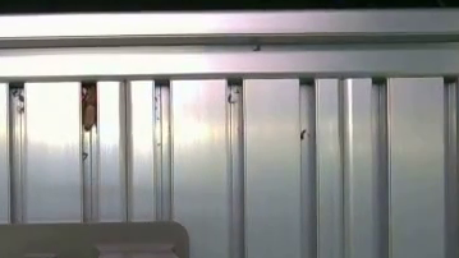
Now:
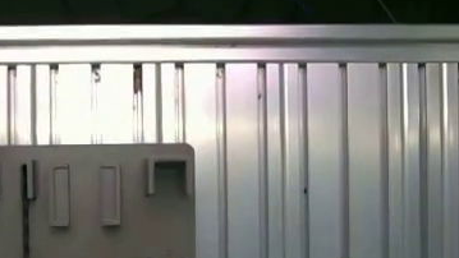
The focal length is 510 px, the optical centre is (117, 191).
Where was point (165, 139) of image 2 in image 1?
[137, 213]
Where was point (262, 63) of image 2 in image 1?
[309, 77]
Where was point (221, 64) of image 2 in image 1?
[236, 80]
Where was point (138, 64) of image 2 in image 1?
[93, 80]
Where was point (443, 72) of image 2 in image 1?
out of view
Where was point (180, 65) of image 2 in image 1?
[166, 82]
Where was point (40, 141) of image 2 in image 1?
out of view
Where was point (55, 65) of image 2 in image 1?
out of view
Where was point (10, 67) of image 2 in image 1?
out of view
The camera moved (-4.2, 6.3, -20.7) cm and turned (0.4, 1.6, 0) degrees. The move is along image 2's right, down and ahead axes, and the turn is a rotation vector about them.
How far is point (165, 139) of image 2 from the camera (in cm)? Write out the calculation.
Same point in image 1: (137, 213)
Lens distortion: small
Corrected for the turn = (137, 213) rotated by (-0.4, -1.6, 0) degrees = (123, 217)
Parallax in y = 217 - 139 = 78 px
Pixels from centre = 217 - 191 = 26 px
Depth = (focal length × move down - pixels from centre × move ahead) / parallax = (510 × 6.3 - 26 × (-20.7)) / 78 = (3213 - (-538.2)) / 78 = 3751.2 / 78 = 48.1 cm
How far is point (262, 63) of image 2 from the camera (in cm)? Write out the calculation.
Same point in image 1: (309, 77)
Lens distortion: small
Corrected for the turn = (309, 77) rotated by (-0.4, -1.6, 0) degrees = (293, 82)
Parallax in x = 293 - 262 = 31 px
Pixels from centre = 293 - 117 = 176 px
Depth = (focal length × move right - pixels from centre × move ahead) / parallax = (510 × (-4.2) - 176 × (-20.7)) / 31 = (-2142 - (-3643.2)) / 31 = 1501.2 / 31 = 48.4 cm
